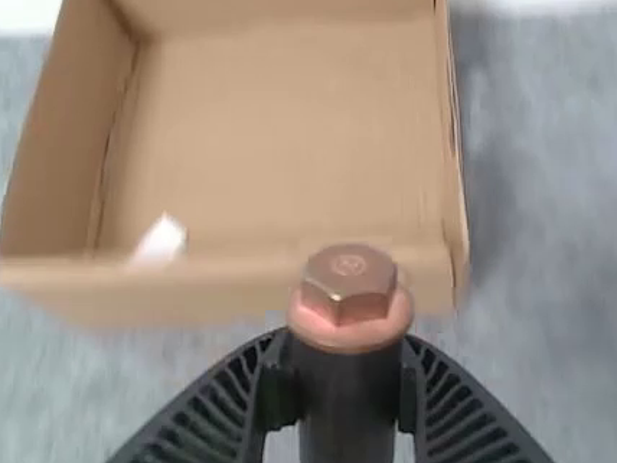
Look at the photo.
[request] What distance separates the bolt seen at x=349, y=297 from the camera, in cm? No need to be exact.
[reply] The bolt seen at x=349, y=297 sits about 10 centimeters away.
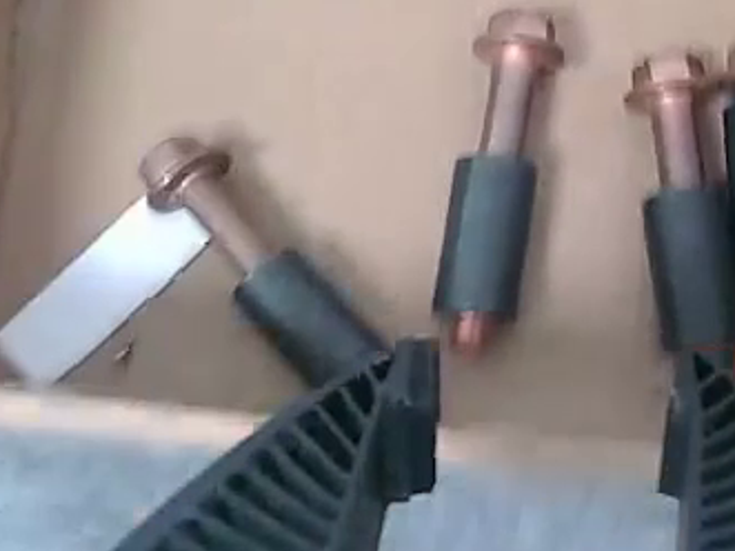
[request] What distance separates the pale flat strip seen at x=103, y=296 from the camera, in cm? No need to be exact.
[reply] The pale flat strip seen at x=103, y=296 sits about 23 centimeters away.
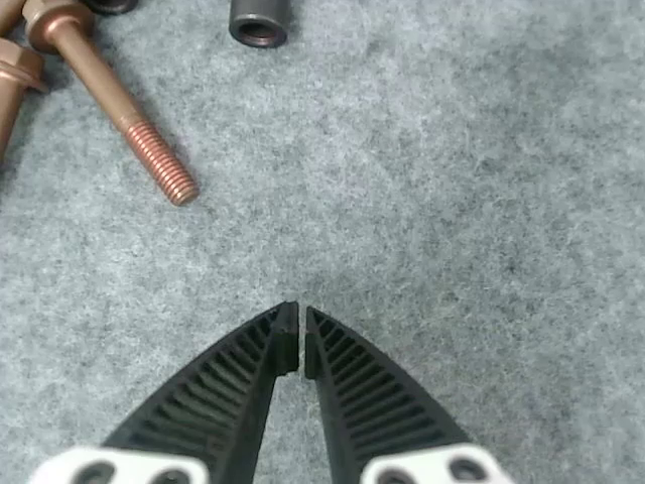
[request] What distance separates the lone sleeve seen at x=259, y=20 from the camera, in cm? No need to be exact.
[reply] The lone sleeve seen at x=259, y=20 sits about 14 centimeters away.
